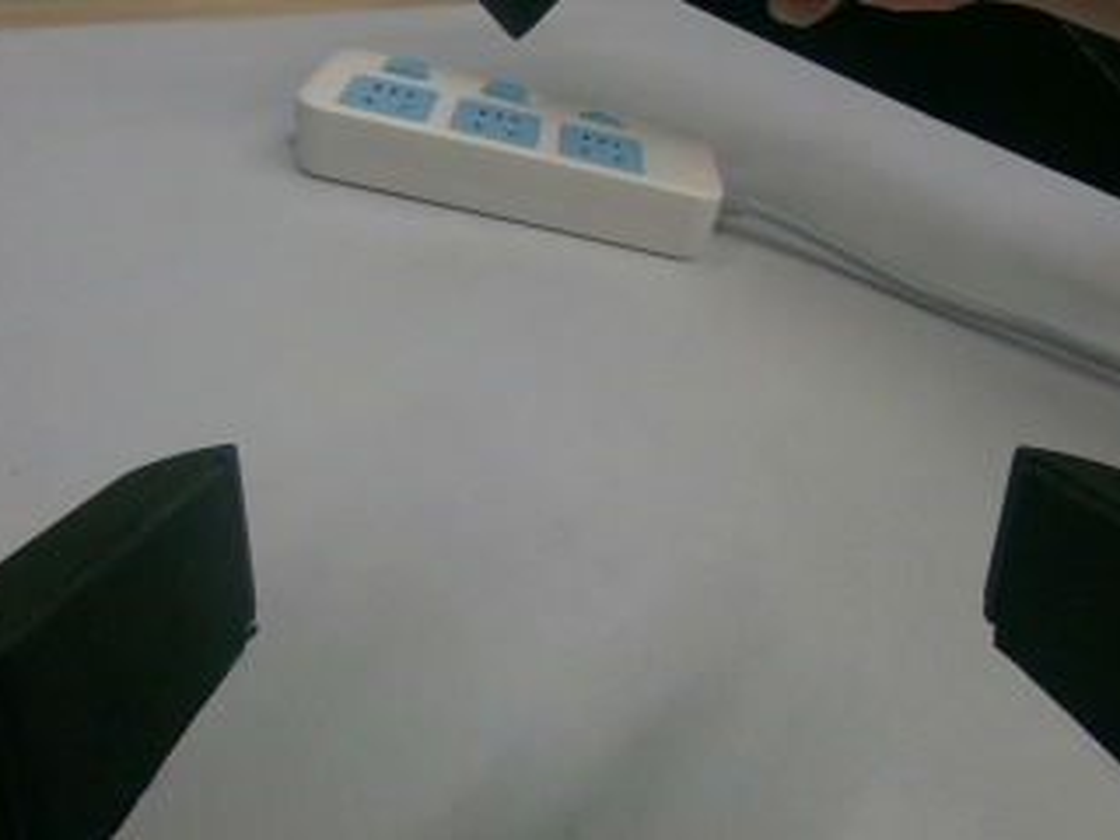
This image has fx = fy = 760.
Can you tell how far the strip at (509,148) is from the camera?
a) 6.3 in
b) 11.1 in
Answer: b
